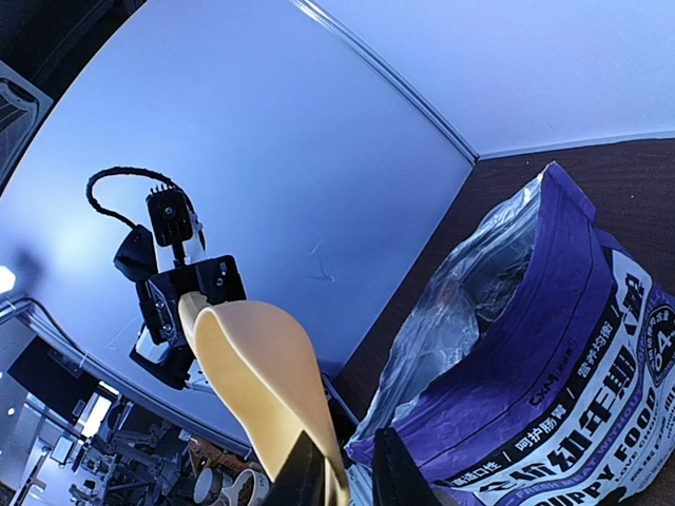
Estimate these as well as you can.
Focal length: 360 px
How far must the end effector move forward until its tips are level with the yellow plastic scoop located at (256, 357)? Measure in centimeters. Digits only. 1.4
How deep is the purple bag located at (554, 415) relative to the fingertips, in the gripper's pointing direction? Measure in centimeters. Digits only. 4.5
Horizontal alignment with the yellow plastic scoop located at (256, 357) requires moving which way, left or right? left
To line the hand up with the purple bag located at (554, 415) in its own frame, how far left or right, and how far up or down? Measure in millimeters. right by 112, down by 57
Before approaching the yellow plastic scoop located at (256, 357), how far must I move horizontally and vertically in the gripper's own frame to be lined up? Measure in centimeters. left by 2.6, up by 2.0
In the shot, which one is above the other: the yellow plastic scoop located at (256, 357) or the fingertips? the yellow plastic scoop located at (256, 357)
